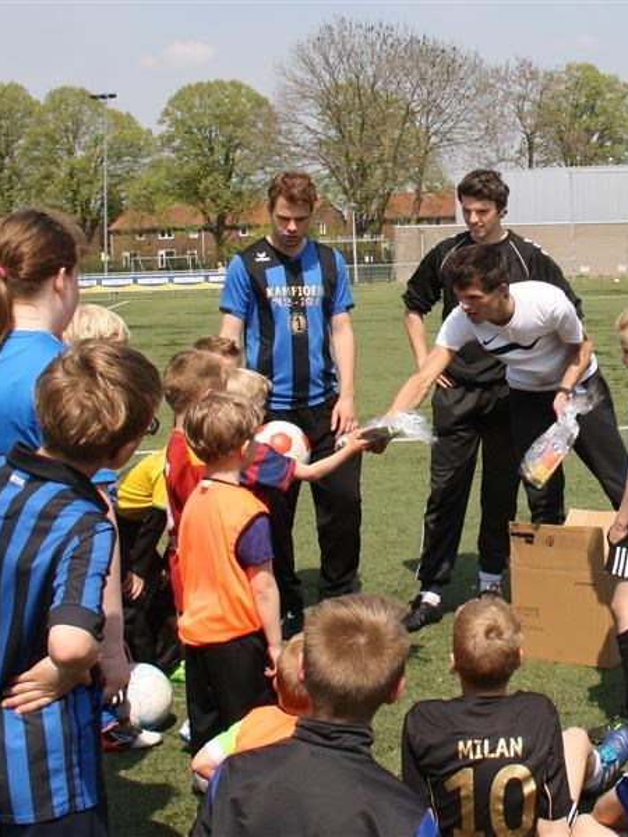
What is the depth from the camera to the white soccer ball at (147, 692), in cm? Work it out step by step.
Edges: (148, 664), (148, 729)
Physical size across the view: about 26.9 cm
Apparent size = 729 - 664 = 65 px
Focal length: about 1190 px
Distance from the camera = focal length * physical size / apparent size = 1190 * 26.9 / 65 = 492.5 cm
